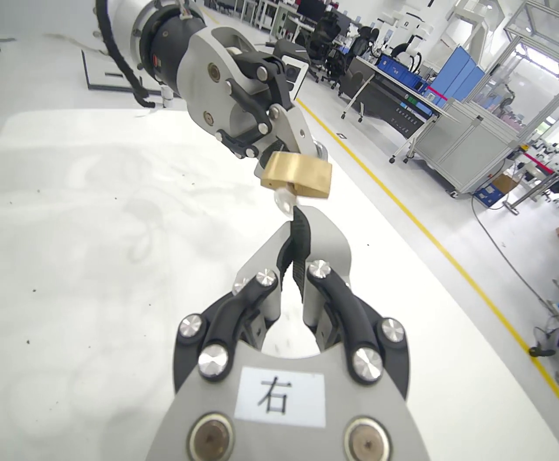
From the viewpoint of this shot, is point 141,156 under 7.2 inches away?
Nope.

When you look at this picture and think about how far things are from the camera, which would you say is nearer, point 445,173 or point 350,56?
Point 445,173 is closer to the camera.

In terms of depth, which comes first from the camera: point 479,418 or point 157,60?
Point 157,60.

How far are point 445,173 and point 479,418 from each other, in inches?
Estimated: 120.7 inches.

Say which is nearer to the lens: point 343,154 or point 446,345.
Point 446,345 is nearer the lens.

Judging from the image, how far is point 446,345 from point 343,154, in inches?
approx 87.3 inches

